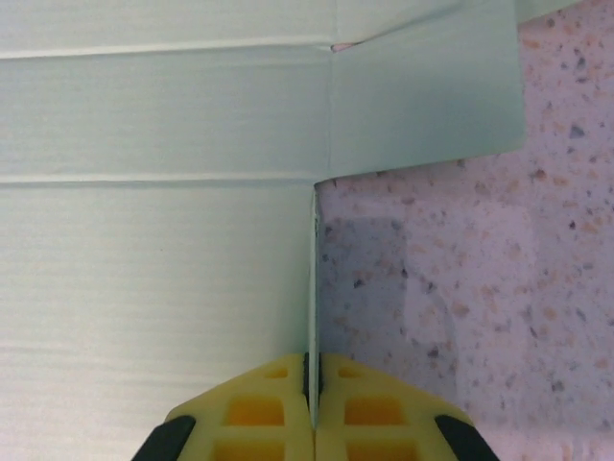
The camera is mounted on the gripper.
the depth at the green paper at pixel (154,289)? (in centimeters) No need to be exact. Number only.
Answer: 10
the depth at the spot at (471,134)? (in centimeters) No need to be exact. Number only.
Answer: 10
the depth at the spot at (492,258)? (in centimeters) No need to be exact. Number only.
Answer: 10
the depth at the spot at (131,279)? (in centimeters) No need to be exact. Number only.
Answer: 11
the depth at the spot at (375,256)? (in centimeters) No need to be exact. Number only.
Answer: 10
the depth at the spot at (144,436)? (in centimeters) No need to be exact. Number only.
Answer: 10
